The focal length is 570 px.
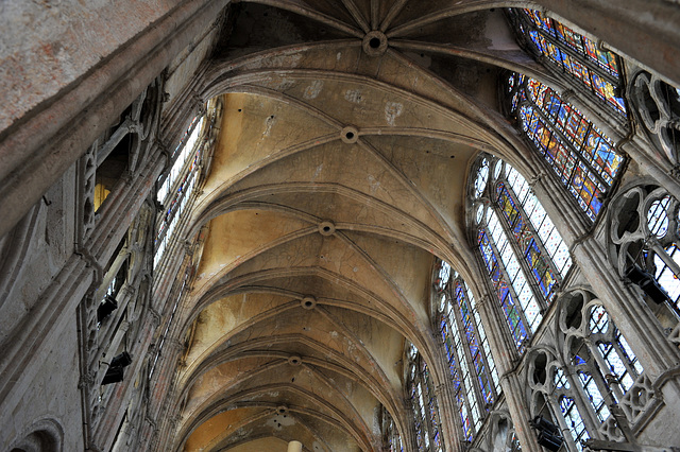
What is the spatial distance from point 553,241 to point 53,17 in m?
9.82

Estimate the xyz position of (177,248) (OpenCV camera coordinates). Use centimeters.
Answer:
(-386, 54, 1348)

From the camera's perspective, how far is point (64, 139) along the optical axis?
4043mm

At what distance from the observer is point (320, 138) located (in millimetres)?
16141

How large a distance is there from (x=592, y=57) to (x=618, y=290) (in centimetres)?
454

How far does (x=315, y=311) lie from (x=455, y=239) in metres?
7.38

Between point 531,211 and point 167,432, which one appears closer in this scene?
point 531,211

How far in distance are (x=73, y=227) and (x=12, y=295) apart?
1.41 meters

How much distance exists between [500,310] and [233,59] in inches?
322

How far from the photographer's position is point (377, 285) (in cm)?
1870

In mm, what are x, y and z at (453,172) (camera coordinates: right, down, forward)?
(3334, -1581, 16688)

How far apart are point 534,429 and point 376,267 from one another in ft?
29.2

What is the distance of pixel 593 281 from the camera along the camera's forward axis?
356 inches

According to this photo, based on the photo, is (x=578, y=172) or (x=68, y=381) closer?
(x=68, y=381)

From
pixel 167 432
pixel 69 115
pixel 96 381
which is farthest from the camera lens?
pixel 167 432

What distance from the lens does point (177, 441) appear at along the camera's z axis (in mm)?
19578

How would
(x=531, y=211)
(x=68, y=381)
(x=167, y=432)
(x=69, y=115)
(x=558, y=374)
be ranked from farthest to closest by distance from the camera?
(x=167, y=432) > (x=531, y=211) > (x=558, y=374) > (x=68, y=381) > (x=69, y=115)

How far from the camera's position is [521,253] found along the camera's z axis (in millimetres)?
12484

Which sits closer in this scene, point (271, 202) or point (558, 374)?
point (558, 374)

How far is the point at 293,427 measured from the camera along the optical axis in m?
25.1

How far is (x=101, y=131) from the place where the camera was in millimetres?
4539

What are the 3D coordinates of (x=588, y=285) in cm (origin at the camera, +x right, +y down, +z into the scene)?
(416, 101, 951)

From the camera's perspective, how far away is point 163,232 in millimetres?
12508
